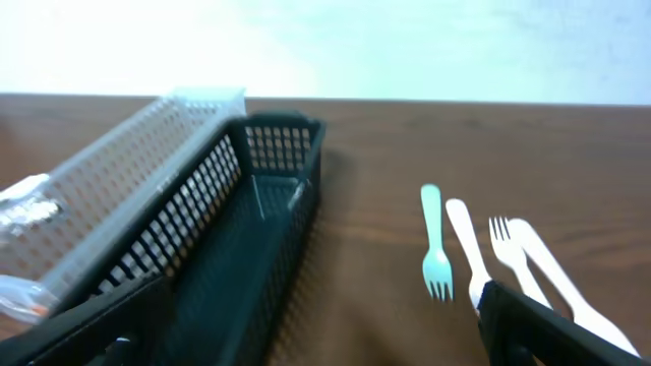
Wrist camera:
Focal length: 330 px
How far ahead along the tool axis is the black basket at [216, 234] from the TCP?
Roughly 235 millimeters.
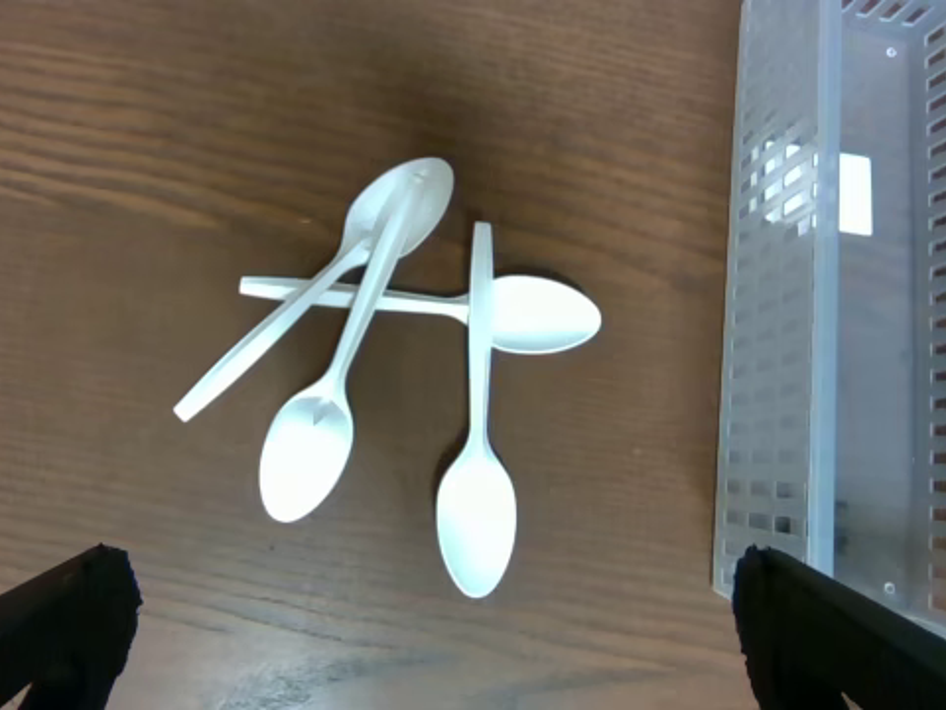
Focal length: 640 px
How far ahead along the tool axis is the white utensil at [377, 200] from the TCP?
Roughly 233 millimeters.
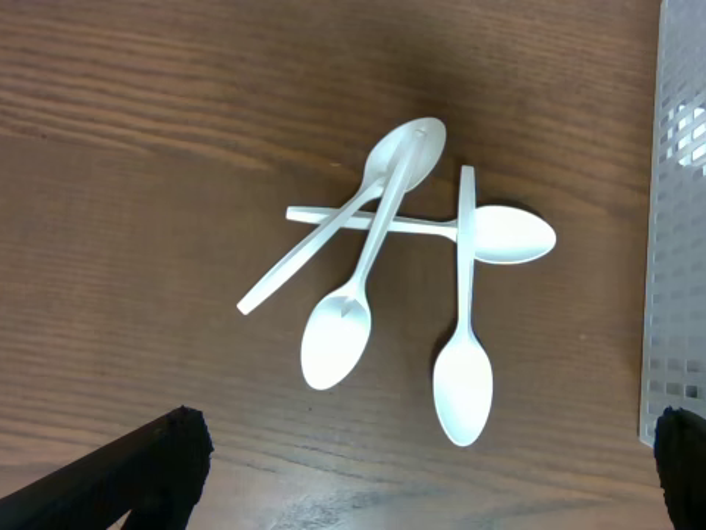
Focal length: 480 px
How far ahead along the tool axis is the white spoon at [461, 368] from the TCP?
Roughly 158 millimeters.
